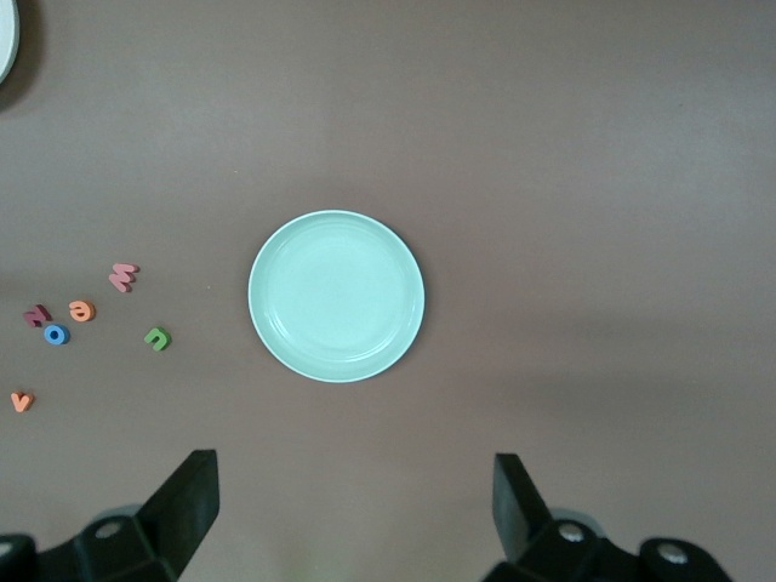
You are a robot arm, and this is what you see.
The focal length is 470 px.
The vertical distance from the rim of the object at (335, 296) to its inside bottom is 1.8 cm.
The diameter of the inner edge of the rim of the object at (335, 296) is 18.4 cm.
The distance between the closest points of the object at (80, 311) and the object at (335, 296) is 19.9 cm.
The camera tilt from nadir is 12 deg.
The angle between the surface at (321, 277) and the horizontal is 1 deg.
